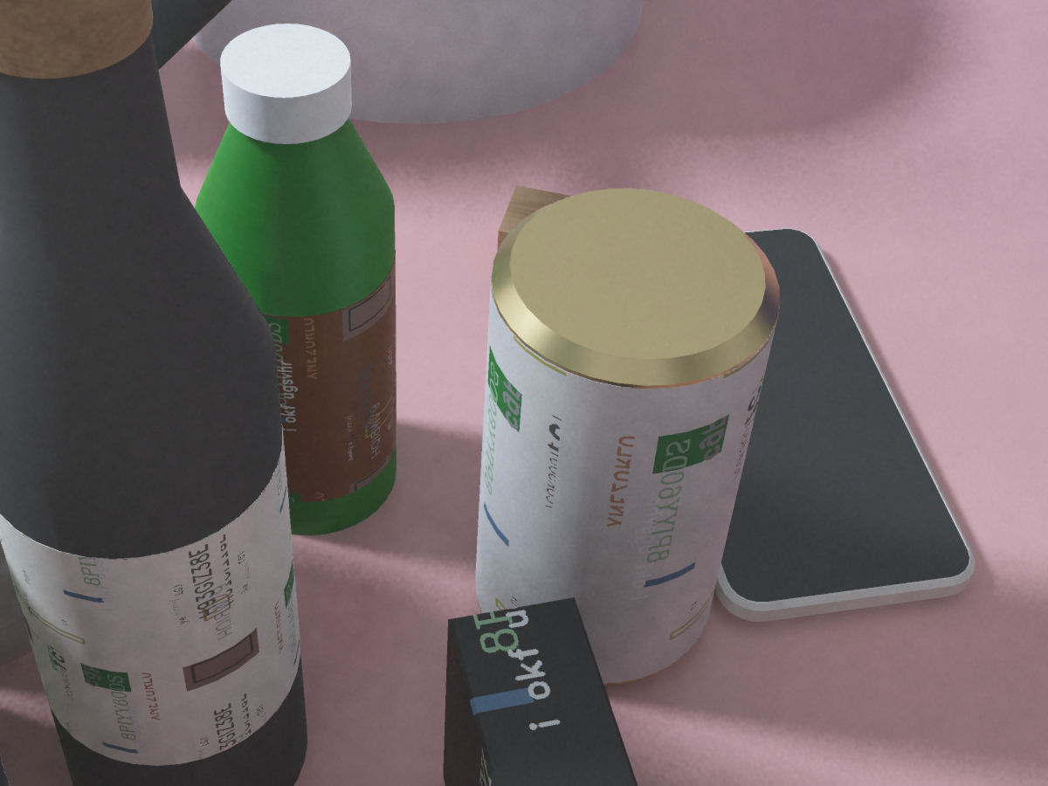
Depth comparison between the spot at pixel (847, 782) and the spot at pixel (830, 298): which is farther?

the spot at pixel (830, 298)

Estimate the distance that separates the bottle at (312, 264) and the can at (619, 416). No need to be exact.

9 cm

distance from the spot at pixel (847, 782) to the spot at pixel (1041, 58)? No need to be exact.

36 cm

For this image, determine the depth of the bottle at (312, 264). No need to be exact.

38 cm

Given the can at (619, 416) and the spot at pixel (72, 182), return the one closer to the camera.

the spot at pixel (72, 182)

